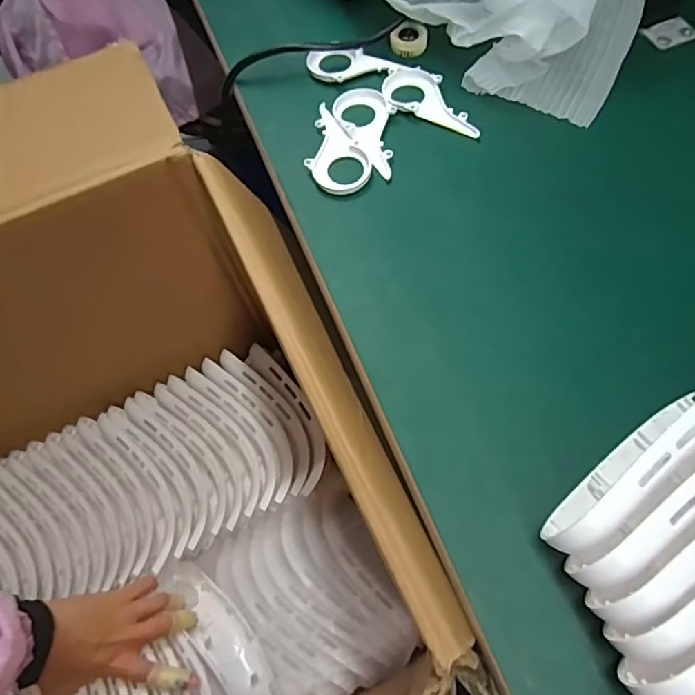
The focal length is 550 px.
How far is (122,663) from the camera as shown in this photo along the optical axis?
1.739ft

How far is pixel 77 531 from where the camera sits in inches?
24.63

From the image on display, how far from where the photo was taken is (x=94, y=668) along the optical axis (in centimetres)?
52.3

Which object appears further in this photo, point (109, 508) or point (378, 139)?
point (109, 508)

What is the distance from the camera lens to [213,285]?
0.639 m

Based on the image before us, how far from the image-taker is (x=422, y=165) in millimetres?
419

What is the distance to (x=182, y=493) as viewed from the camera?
61.4 centimetres

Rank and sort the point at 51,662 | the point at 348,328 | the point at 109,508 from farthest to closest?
the point at 109,508 > the point at 51,662 > the point at 348,328

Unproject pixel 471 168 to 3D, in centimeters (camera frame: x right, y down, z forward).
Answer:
(9.6, -13.8, 41.6)

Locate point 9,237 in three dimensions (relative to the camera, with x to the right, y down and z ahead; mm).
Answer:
(-266, -87, 449)

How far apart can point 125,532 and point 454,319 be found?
0.449 m

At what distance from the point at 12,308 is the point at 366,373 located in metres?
0.407

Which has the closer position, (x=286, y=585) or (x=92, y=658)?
(x=92, y=658)

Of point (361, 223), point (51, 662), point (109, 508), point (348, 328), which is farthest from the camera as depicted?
point (109, 508)

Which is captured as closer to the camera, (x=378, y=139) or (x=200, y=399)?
(x=378, y=139)

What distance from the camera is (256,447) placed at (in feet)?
2.057

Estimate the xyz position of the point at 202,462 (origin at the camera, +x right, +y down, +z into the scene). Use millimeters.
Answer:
(-158, 125, 625)

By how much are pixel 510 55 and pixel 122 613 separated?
60.7 cm

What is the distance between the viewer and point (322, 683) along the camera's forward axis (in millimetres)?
555

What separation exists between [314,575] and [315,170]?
420 millimetres

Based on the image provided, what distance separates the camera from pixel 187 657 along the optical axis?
0.545 metres

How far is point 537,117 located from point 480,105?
1.86 inches

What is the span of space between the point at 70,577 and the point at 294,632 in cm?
24.5
